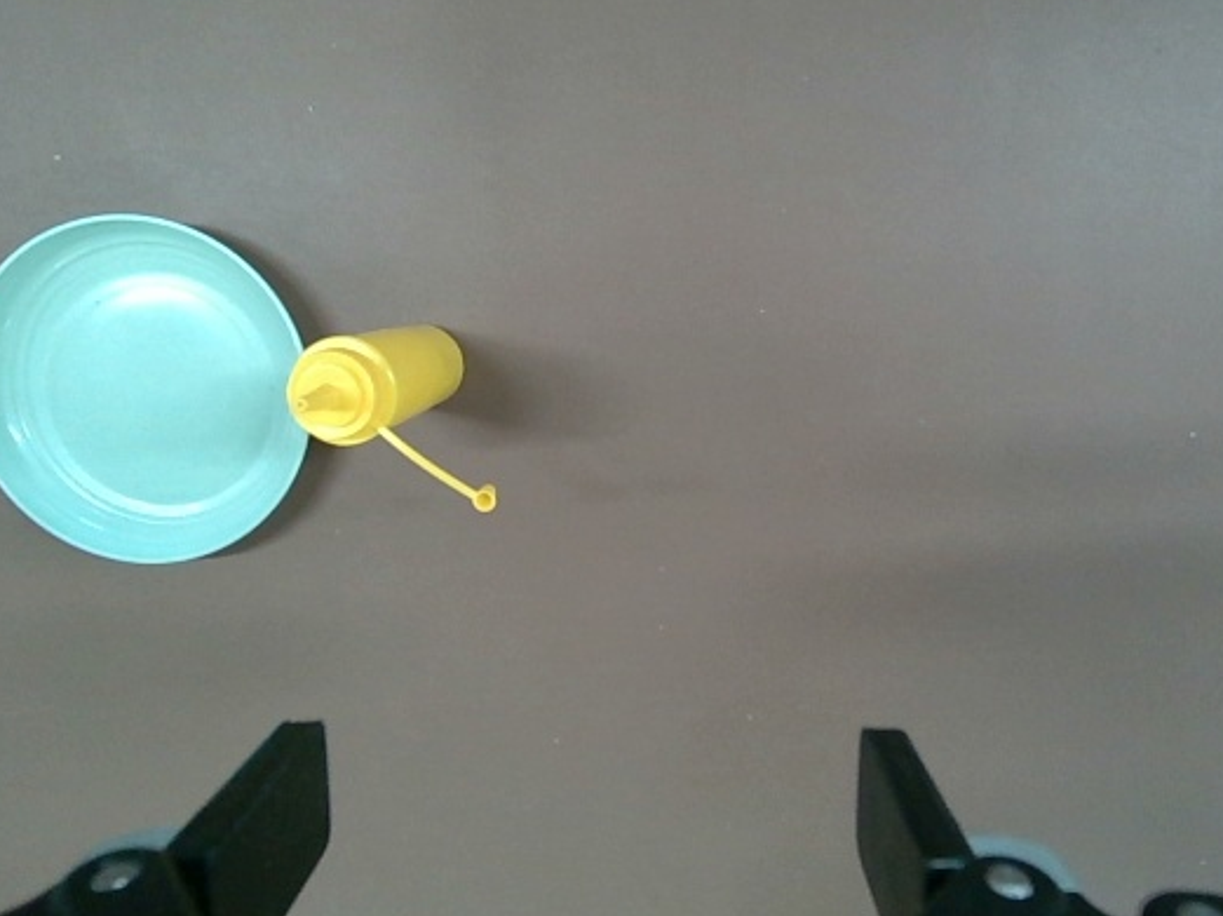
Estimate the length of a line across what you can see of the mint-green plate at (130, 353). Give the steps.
True size: about 20.0 cm
Edges: (119, 214), (144, 563)
Apparent size = sqrt((144 - 119)^2 + (563 - 214)^2) = 350 px
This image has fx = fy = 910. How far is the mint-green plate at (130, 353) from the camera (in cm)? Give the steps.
Distance = focal length * true size / apparent size = 910 * 20.0 / 350 = 52.0 cm
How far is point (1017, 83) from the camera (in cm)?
50.3
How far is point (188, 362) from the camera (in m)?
0.53
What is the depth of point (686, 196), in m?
0.51
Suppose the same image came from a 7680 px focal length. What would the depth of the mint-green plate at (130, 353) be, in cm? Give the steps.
Distance = focal length * true size / apparent size = 7680 * 20.0 / 350 = 438.9 cm
